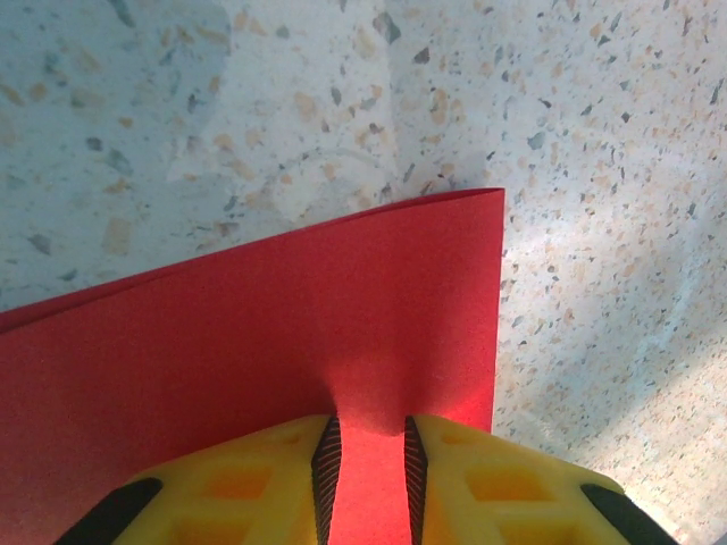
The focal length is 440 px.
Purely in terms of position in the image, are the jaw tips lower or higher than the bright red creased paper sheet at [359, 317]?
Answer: Lower.
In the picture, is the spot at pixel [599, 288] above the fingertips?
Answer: Yes.
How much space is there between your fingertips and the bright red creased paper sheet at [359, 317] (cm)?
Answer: 2.8 centimeters.
